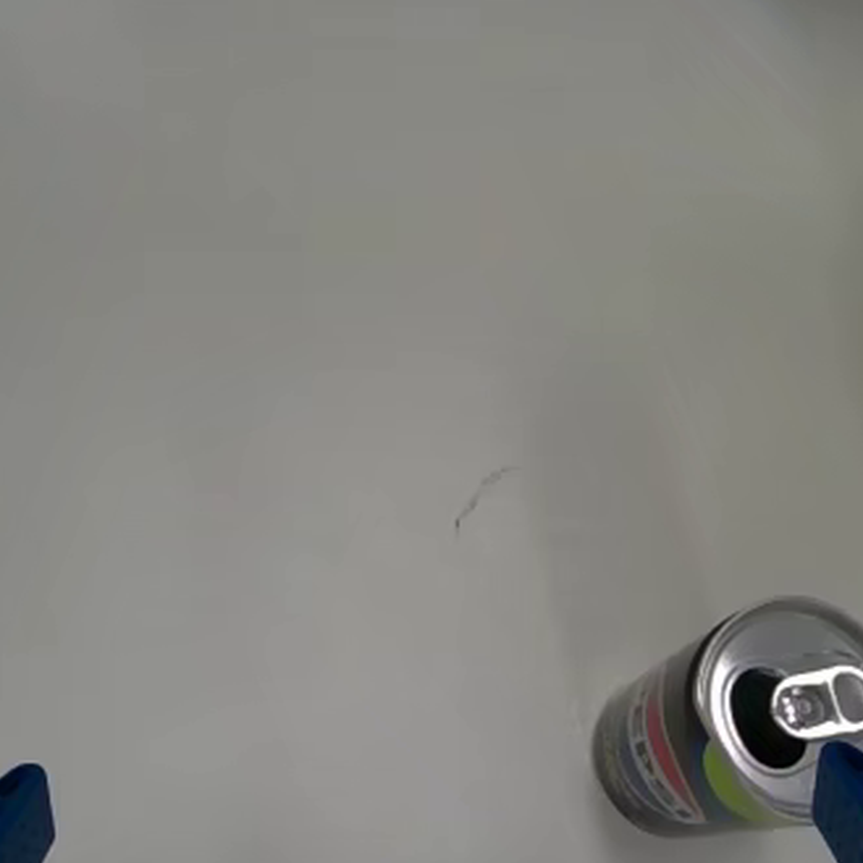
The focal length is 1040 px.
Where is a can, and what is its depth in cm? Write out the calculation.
Location: (746, 722)
Endpoints: (700, 639), (804, 821)
Span in the image = sqrt((804 - 700)^2 + (821 - 639)^2) = 210 px
True span ≈ 4.6 cm
Depth = focal length * true span / span in the image = 1040 * 4.6 / 210 = 22.8 cm
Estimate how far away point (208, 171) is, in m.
0.385
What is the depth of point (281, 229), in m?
0.380
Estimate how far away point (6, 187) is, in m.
0.372
